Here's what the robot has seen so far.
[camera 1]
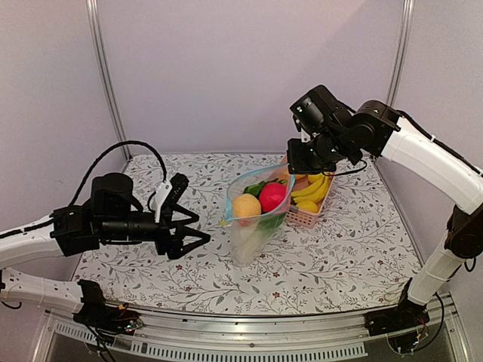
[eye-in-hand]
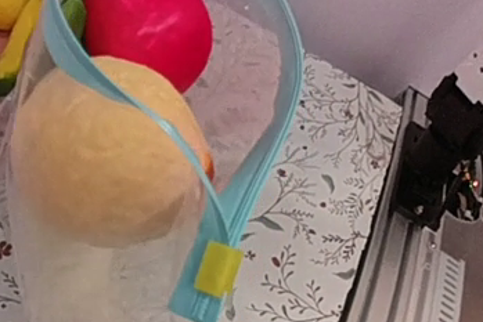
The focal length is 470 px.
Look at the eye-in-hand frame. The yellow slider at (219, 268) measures 11 mm across.
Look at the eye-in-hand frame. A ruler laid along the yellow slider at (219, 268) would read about 16 mm.
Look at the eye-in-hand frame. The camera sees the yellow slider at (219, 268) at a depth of 132 mm.
